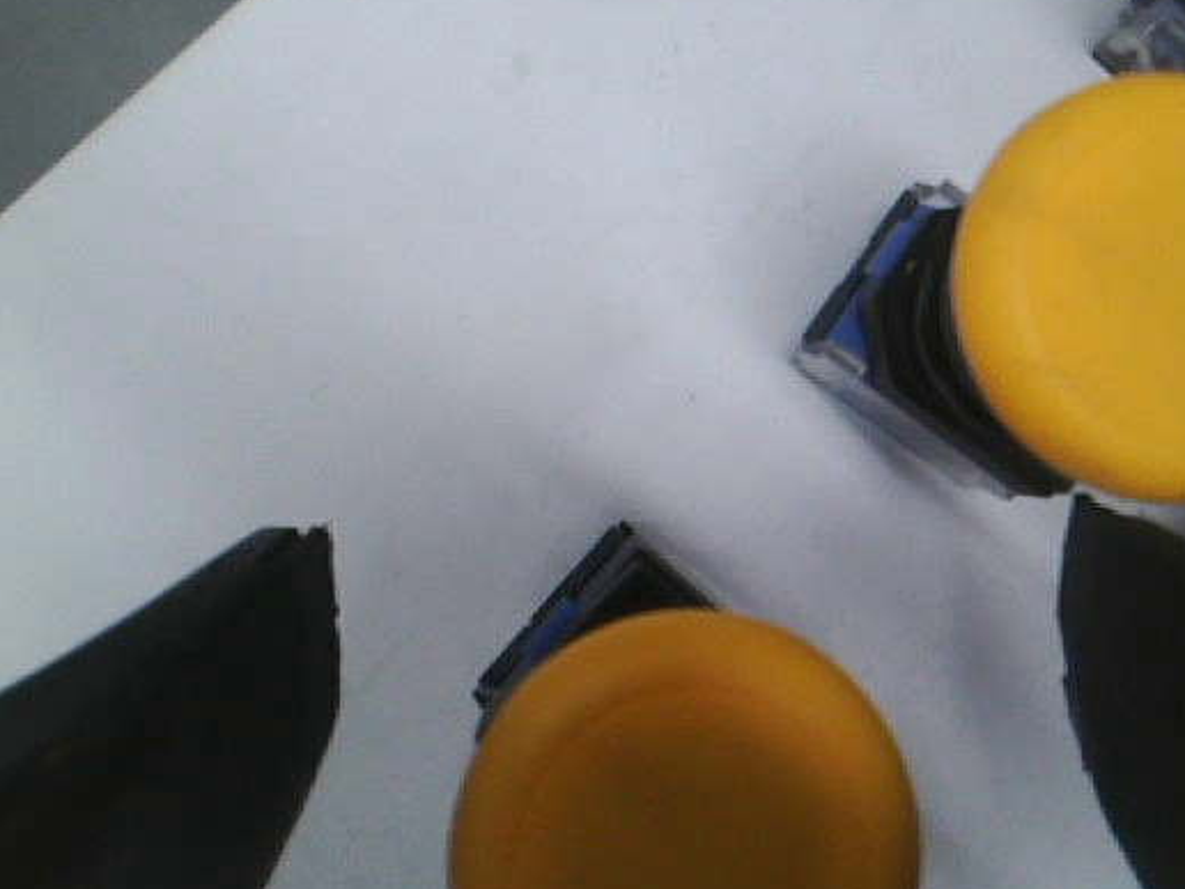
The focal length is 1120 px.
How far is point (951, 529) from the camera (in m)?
0.170
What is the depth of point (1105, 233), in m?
0.099
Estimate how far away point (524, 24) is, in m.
0.171
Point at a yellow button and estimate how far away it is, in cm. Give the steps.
Location: (1167, 290)
Endpoints: (1164, 76), (1164, 499)
Size in pixels = 499 - 76 = 423 px
Physical size ≈ 3.8 cm
Depth = focal length × physical size / size in pixels = 1120 × 3.8 / 423 = 10.1 cm
